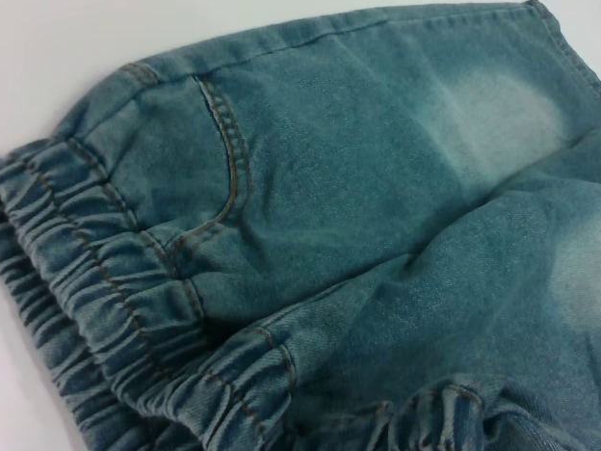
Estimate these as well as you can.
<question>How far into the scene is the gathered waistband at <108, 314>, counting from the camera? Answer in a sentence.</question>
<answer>The depth is 0.206 metres.</answer>
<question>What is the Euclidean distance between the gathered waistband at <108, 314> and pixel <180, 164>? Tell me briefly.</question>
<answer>Roughly 0.084 metres in a straight line.</answer>
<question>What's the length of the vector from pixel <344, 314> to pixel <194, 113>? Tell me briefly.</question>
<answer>roughly 0.119 metres</answer>
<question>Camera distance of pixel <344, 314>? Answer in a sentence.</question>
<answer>I'd estimate 0.251 metres.</answer>
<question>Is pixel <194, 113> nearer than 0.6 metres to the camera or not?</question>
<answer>yes</answer>
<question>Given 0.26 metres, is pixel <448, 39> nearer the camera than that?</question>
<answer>no</answer>
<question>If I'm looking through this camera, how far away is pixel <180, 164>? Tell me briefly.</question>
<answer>0.264 metres, roughly.</answer>
